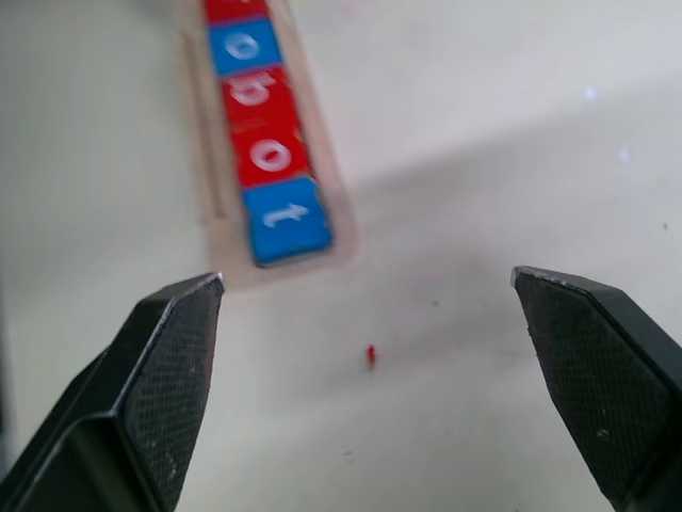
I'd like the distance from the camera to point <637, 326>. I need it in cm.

6.7 cm.

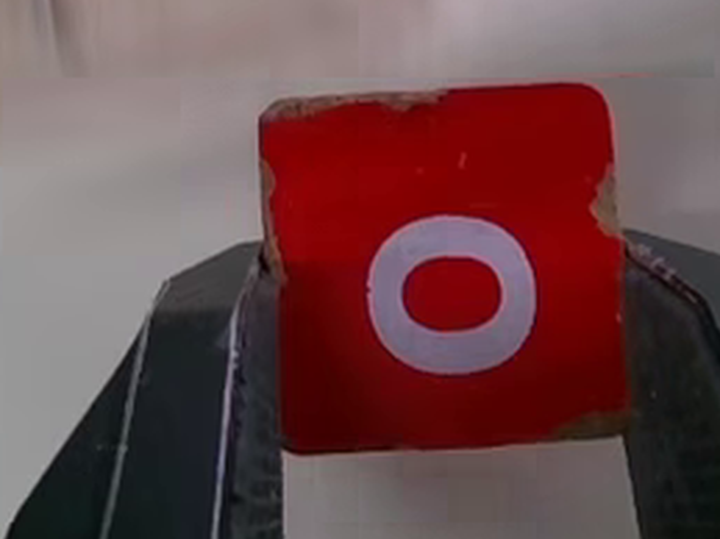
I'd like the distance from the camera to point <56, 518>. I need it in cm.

6.6 cm.

